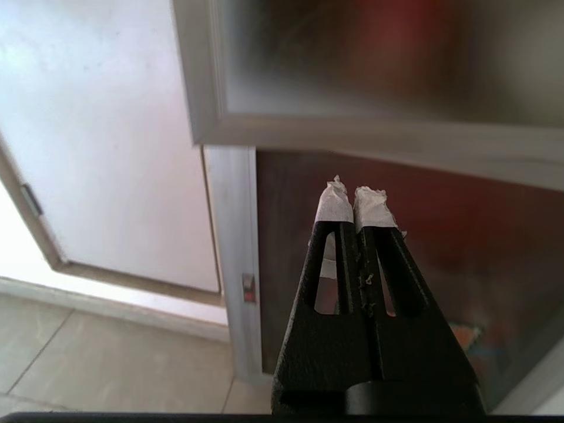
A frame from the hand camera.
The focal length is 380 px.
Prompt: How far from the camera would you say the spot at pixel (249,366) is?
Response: 36.9 inches

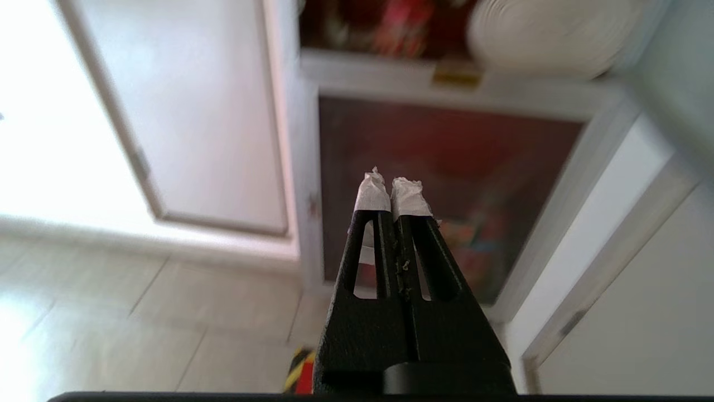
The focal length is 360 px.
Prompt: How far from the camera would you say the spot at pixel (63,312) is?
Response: 52.0 inches

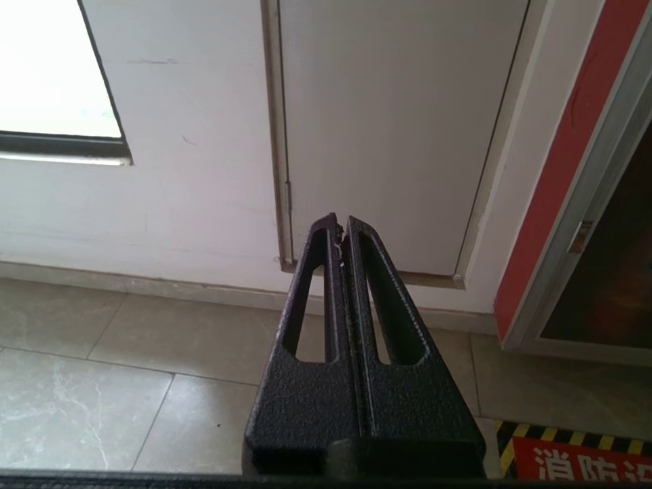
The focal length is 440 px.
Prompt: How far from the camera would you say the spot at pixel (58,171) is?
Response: 49.9 inches

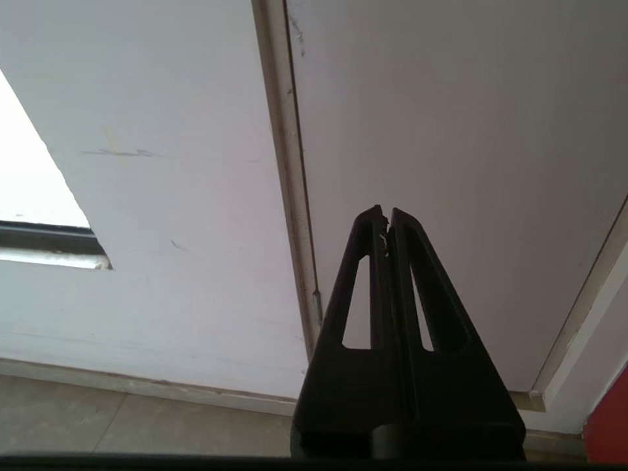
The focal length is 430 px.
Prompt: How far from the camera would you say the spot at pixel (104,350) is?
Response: 47.3 inches

